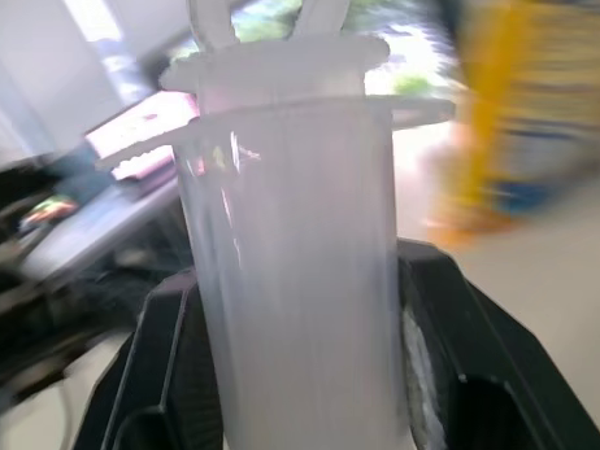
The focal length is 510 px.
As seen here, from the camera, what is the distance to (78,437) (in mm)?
59

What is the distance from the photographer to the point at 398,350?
8.2 centimetres

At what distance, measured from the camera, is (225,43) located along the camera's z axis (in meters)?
0.079

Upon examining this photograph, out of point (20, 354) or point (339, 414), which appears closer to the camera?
point (339, 414)

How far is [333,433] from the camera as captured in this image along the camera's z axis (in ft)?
0.265

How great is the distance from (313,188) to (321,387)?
0.101ft

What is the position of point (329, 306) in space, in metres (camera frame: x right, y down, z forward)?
(0.004, 0.012, 0.076)

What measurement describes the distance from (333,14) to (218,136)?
27 mm

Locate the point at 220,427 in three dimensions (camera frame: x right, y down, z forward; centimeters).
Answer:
(-1.3, 3.3, 8.0)

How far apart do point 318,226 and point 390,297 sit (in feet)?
0.055

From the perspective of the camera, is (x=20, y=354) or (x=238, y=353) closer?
(x=238, y=353)

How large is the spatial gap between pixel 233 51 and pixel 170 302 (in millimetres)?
40

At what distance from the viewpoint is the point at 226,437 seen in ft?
0.279

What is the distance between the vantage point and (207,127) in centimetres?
7.4

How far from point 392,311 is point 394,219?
1.4 centimetres

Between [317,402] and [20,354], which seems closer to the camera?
[317,402]

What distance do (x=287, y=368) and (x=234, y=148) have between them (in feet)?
0.112

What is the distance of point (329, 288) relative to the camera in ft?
0.248

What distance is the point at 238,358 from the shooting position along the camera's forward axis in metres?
0.079

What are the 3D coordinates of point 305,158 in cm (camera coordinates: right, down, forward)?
(0.1, -0.9, 7.2)

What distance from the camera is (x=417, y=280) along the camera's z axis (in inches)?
3.01
